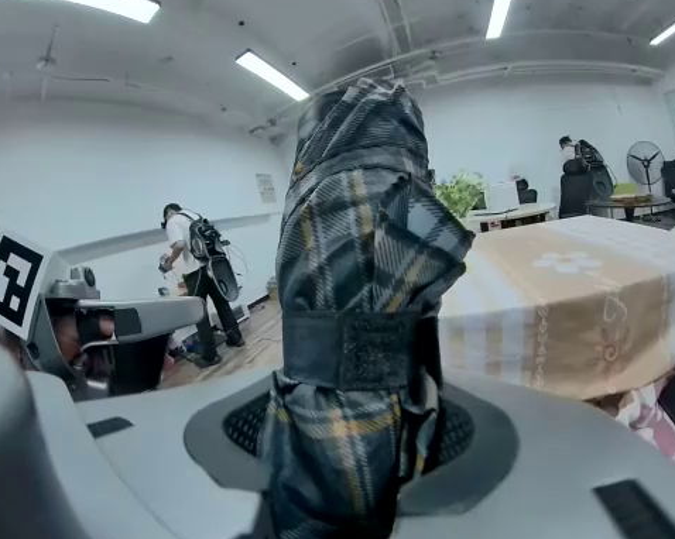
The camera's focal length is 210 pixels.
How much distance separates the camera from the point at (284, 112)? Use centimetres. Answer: roughly 264.6 cm
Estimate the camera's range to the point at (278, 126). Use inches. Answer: roughly 121.0 in
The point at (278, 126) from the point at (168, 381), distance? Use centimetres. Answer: roughly 378.7 cm
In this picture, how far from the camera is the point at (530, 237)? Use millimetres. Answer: roughly 651 mm
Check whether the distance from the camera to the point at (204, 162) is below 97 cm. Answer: no
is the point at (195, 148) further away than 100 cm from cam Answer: yes
